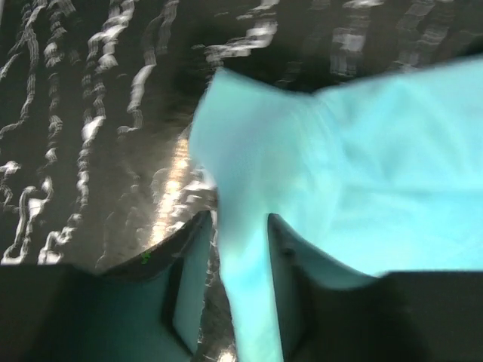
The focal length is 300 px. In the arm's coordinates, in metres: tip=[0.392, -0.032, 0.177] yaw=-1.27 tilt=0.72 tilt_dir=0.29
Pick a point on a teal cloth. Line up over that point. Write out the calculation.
Teal cloth: pixel (362, 166)
Where the gripper would land: (238, 180)
Offset right in the picture ≈ 0.124 m
Offset up in the picture ≈ 0.017 m
Picture right, in the arm's axes = (cos(yaw), sin(yaw)) = (cos(-1.27), sin(-1.27)) = (0.296, -0.955)
Picture up, in the arm's axes = (-sin(yaw), cos(yaw)) = (0.955, 0.296)
Move = offset right * picture right + offset up * picture up = 0.124 * (0.296, -0.955) + 0.017 * (0.955, 0.296) = (0.053, -0.113) m
Goal = tip + move = (0.392, -0.032) + (0.053, -0.113) = (0.445, -0.145) m
Length of the move = sqrt(0.053^2 + (-0.113)^2) = 0.125 m
Already lined up (within 0.02 m)? 0.125 >= 0.02, so no
